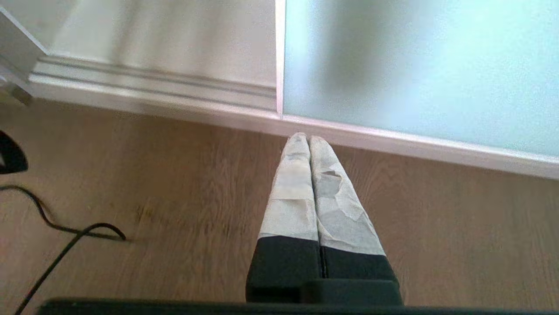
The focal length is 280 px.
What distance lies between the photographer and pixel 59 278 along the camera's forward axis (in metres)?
0.606

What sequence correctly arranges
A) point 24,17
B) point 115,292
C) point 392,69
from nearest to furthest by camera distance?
point 392,69 → point 115,292 → point 24,17

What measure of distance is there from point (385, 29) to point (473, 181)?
0.494 m

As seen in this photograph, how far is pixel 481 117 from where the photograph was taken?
0.590 m

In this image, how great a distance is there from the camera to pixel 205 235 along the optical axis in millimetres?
645

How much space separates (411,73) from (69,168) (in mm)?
814

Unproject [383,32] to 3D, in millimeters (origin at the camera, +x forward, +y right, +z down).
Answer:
(434, 157, -198)

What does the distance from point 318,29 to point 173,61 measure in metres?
0.465

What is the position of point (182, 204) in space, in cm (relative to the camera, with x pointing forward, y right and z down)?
(67.0, -24.0, 10.8)

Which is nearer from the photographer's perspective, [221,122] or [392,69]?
[392,69]

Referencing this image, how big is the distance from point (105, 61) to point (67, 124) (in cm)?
19.7

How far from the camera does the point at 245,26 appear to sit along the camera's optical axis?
79.4 cm

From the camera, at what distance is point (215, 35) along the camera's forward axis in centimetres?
77.9

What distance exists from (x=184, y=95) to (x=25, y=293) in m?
0.552

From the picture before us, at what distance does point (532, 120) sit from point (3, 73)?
1.221 m

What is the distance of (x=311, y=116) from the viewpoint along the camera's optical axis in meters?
0.679

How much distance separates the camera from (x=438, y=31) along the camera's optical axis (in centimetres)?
42.1

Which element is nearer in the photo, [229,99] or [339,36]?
[339,36]

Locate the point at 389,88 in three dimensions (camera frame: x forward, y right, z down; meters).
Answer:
(0.550, 0.211, -0.140)

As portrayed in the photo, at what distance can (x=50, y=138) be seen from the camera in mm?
728

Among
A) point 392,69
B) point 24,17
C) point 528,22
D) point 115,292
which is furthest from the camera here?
point 24,17

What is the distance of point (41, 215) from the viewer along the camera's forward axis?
2.145ft

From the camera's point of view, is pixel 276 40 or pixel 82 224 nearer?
pixel 276 40
